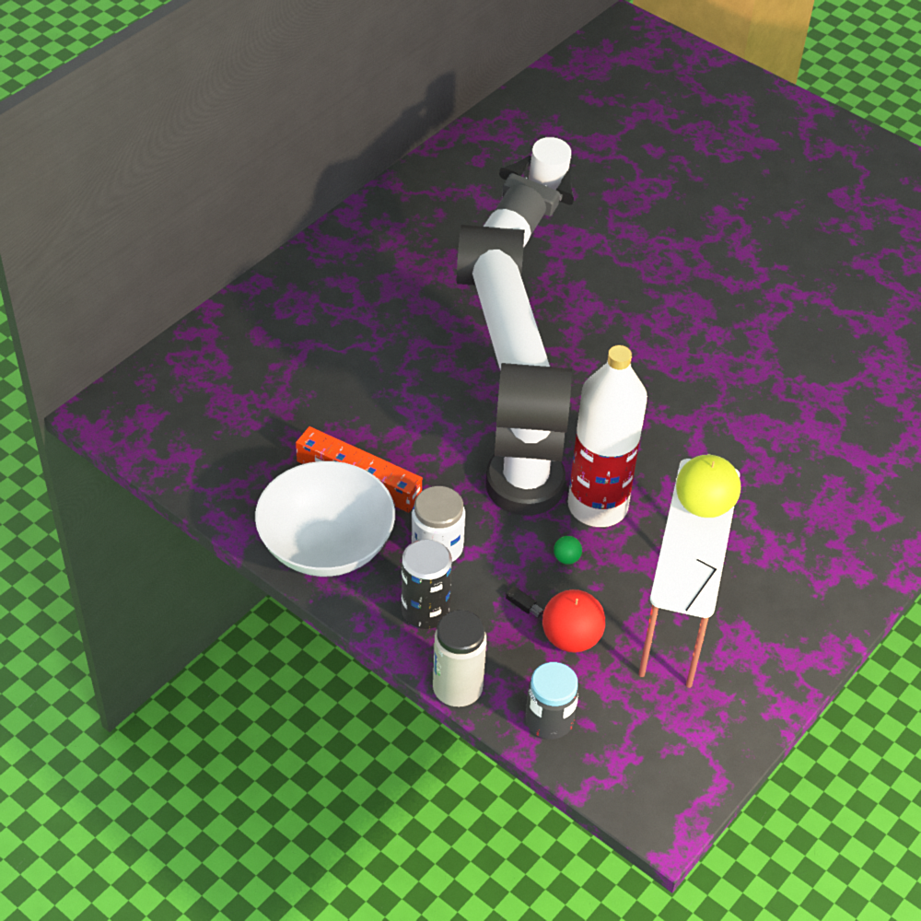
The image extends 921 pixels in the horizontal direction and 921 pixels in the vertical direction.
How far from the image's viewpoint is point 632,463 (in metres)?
2.40

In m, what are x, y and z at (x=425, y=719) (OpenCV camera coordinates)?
(-0.067, 0.491, 3.280)

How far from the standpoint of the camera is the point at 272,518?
243.0 cm

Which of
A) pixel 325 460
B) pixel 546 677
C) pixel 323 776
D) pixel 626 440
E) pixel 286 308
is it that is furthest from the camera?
pixel 323 776

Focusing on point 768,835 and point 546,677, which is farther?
point 768,835

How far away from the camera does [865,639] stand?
2.37m

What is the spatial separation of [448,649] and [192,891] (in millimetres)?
1096

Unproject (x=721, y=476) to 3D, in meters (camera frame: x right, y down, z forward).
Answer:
(0.331, 0.020, 2.198)

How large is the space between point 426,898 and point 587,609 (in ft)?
3.18

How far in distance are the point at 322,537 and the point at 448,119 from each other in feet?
3.12

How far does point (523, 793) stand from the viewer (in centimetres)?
318.4

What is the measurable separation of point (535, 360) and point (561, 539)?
0.26 meters

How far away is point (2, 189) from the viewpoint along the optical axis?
2261mm

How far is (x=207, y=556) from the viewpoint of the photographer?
3.19 metres

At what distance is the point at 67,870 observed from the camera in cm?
305.4

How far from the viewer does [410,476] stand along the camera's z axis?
2475 millimetres

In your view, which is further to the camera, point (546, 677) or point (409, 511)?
point (409, 511)
